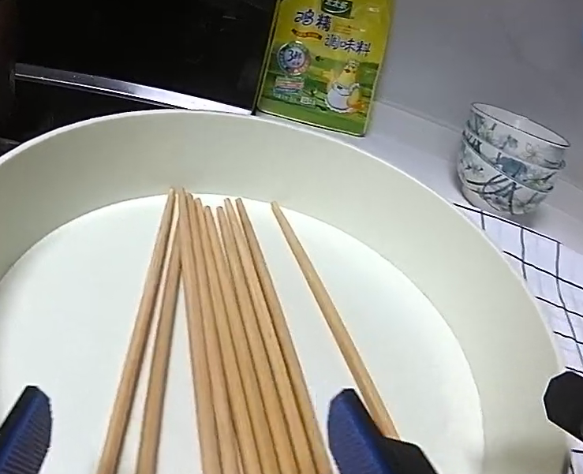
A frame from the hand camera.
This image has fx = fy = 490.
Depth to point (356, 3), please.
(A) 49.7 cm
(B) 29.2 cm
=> (A)
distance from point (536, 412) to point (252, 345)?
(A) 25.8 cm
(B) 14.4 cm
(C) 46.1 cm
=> (B)
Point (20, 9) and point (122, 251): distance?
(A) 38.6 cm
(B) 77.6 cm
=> (A)
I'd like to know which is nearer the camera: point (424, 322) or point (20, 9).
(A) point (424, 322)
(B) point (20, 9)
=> (A)
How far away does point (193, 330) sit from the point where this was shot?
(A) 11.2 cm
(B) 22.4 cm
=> (B)
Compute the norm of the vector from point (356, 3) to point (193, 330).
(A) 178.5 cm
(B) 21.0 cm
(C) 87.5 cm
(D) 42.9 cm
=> (D)
